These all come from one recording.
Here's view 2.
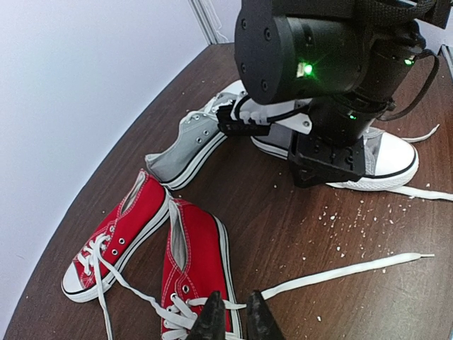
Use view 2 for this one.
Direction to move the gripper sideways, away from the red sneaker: right.
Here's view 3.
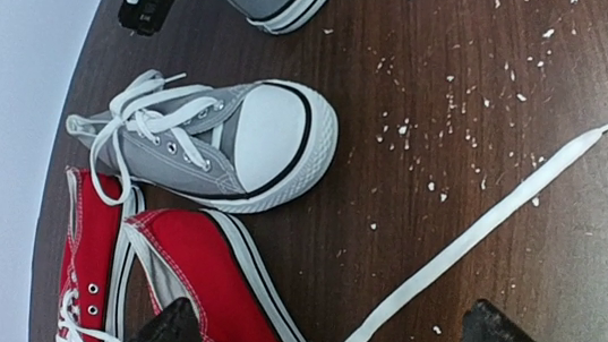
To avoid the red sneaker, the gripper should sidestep right.
